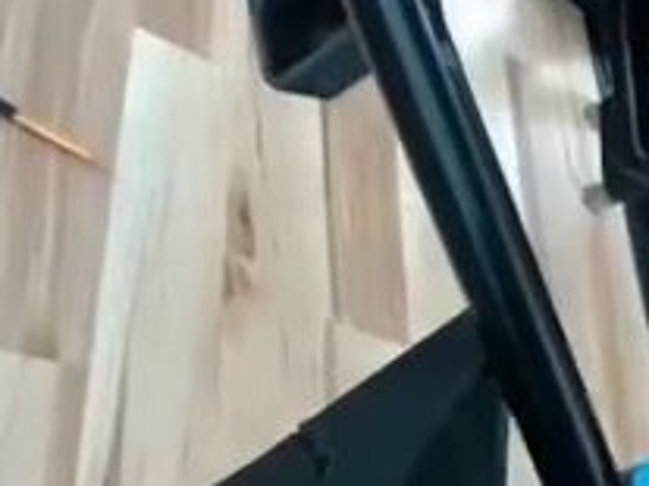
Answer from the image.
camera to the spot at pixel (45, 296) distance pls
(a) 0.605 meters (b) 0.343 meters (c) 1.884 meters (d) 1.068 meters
b
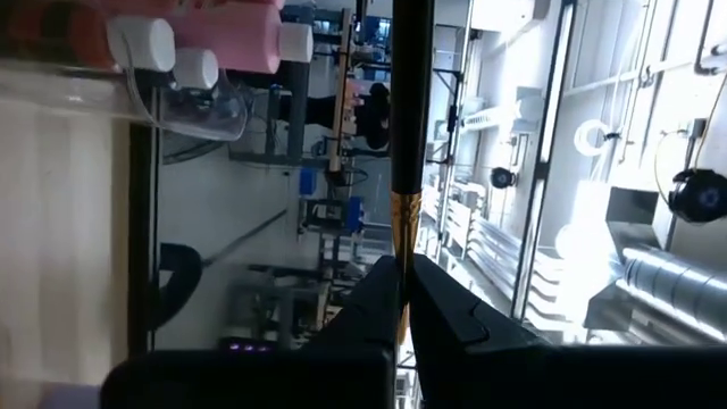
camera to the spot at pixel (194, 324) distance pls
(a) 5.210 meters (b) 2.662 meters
b
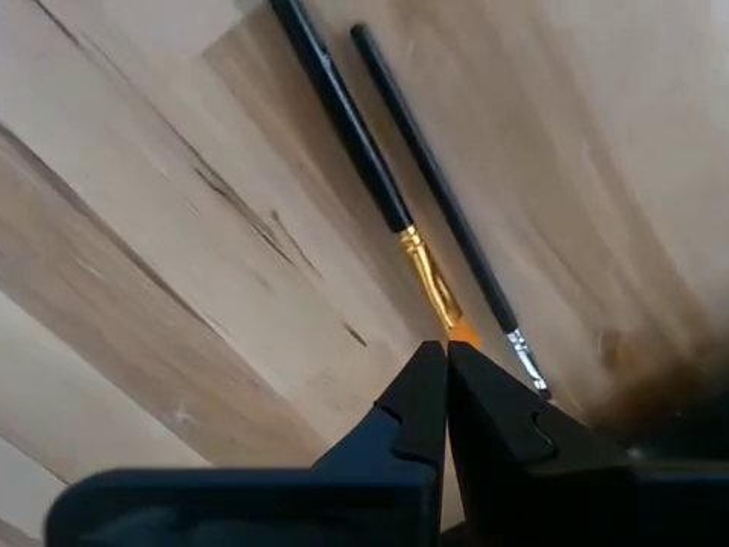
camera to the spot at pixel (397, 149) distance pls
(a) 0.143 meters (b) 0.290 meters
a
